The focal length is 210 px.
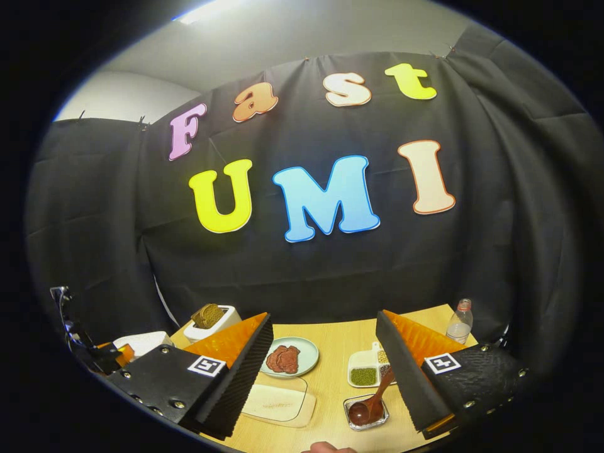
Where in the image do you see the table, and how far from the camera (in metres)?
[331,377], 0.388 metres

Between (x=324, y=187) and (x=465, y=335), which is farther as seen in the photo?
(x=324, y=187)

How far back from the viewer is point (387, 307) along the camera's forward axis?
67.0 centimetres

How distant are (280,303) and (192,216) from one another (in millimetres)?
579

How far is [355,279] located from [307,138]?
620mm

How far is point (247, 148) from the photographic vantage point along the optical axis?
74.6 cm

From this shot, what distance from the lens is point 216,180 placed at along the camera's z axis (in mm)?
783

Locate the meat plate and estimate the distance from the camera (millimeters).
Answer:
[289,358], 479 millimeters

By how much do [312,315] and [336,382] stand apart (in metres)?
0.384

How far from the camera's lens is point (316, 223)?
2.331 feet

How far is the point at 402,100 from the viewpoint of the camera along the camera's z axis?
59.3 centimetres

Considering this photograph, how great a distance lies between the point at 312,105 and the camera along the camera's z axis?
68.1cm

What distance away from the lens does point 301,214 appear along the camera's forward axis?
72.0cm

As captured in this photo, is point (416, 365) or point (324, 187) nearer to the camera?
point (416, 365)

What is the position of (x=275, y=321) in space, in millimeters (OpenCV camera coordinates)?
(-125, 462, 783)

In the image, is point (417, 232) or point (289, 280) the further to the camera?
point (289, 280)

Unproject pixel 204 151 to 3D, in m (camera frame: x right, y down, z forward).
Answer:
(-0.454, -0.383, 0.788)

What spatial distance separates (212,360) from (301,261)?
0.671 meters

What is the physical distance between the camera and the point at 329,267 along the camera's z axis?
2.329ft
